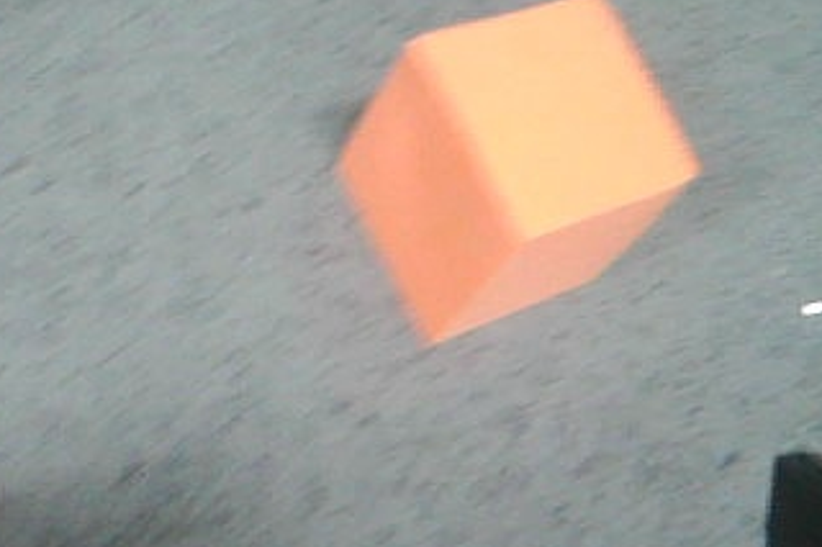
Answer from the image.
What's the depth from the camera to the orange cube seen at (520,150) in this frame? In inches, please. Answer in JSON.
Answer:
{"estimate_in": 11.9}
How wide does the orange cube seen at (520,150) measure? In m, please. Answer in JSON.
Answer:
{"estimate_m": 0.084}
